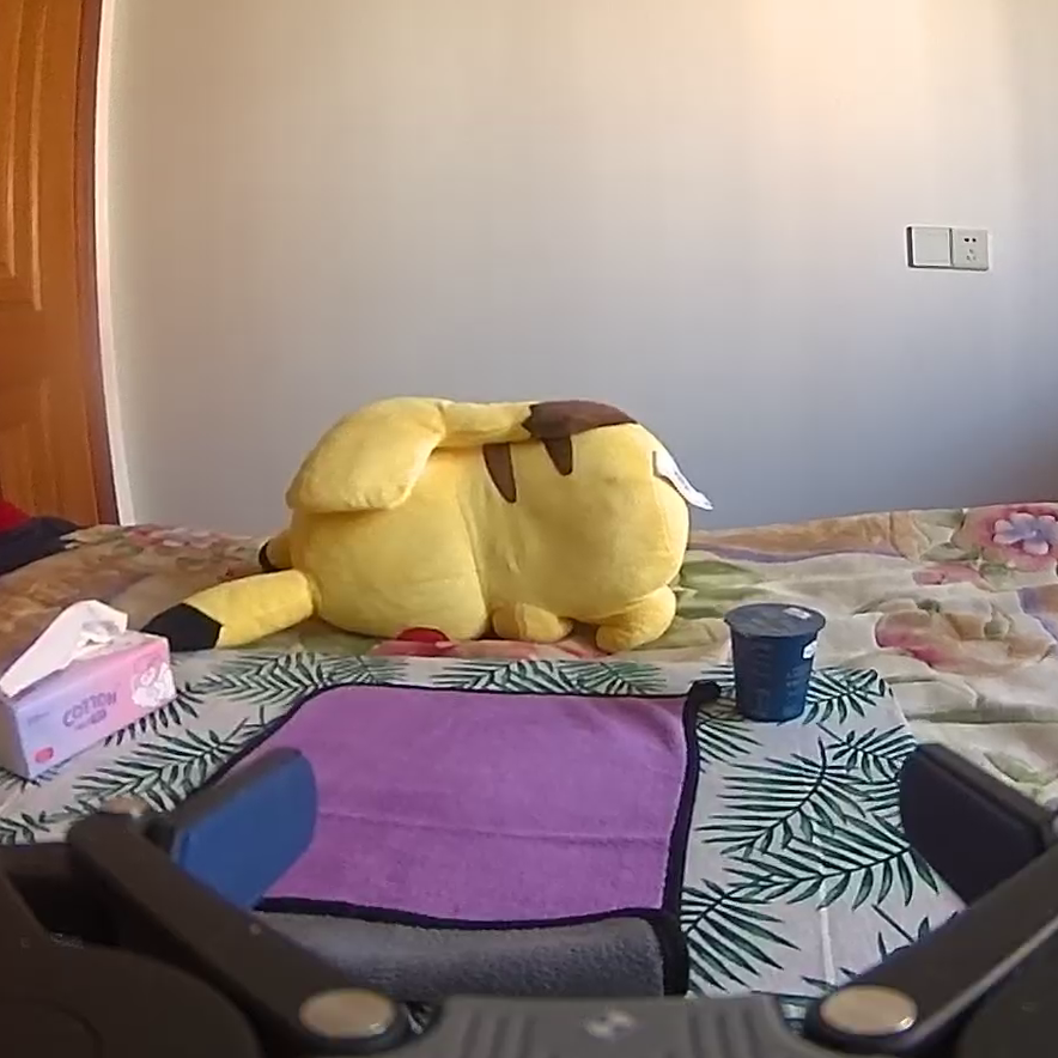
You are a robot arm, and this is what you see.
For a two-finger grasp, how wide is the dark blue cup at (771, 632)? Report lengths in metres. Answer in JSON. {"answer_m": 0.052}
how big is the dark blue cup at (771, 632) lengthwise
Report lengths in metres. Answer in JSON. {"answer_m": 0.080}
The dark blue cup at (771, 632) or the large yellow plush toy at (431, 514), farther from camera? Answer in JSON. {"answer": "large yellow plush toy"}
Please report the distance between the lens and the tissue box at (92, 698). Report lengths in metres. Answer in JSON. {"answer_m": 0.527}
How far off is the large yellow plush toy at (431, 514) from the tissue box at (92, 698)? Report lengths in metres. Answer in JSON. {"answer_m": 0.347}
